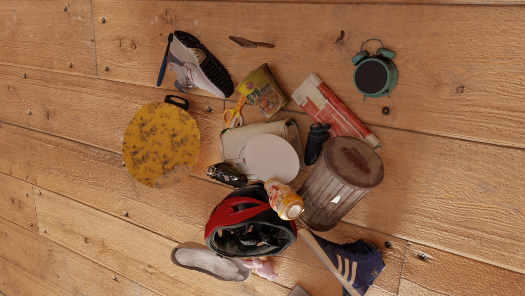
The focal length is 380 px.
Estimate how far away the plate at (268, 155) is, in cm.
86.7
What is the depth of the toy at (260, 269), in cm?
104.9
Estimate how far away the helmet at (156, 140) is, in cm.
107.3
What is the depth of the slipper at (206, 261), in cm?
112.6
